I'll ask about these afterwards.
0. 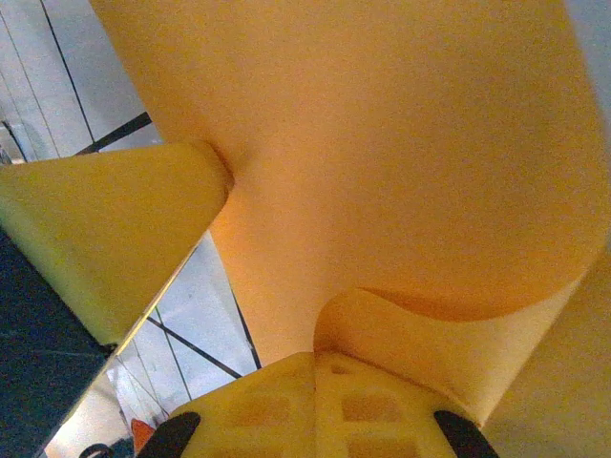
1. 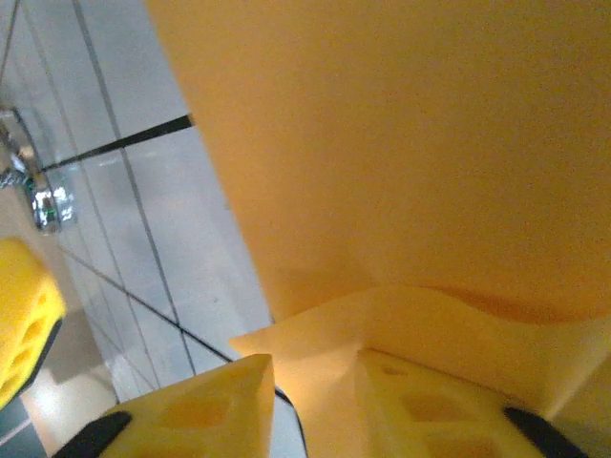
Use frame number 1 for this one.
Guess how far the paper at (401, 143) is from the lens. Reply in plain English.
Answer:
Roughly 67 mm from the viewpoint.
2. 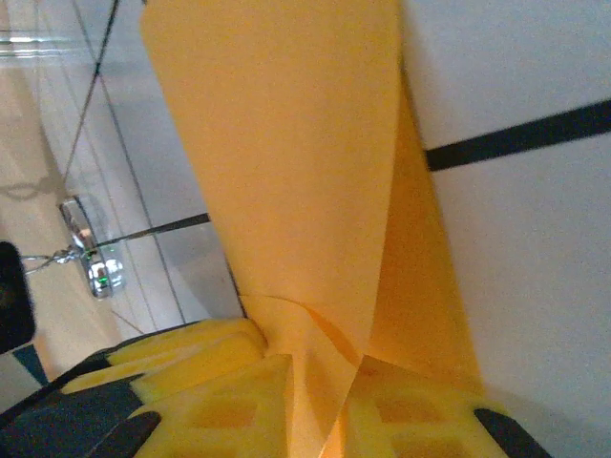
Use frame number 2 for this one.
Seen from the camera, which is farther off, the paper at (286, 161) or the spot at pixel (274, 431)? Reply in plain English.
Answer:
The paper at (286, 161) is more distant.
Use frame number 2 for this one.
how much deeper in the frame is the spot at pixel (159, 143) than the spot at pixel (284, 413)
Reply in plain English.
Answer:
Something like 104 mm.
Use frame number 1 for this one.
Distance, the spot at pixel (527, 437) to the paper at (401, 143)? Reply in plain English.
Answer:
roughly 50 mm
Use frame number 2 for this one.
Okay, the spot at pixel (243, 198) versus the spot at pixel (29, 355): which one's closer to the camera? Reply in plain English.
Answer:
The spot at pixel (243, 198) is in front.
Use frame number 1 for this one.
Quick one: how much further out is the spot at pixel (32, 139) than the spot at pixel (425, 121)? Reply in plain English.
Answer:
It's 312 mm deeper.
